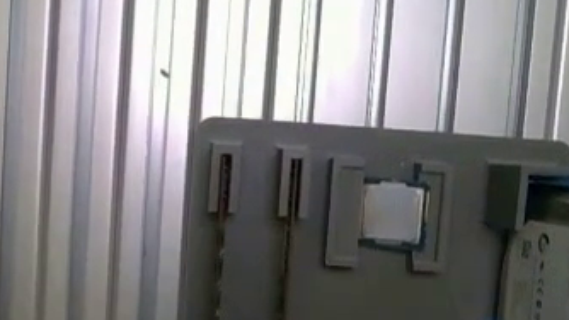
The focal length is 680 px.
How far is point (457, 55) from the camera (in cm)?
36.8
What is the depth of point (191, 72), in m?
0.367
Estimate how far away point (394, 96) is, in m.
0.369
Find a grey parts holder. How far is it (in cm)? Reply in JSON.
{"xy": [314, 278], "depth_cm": 36.8}
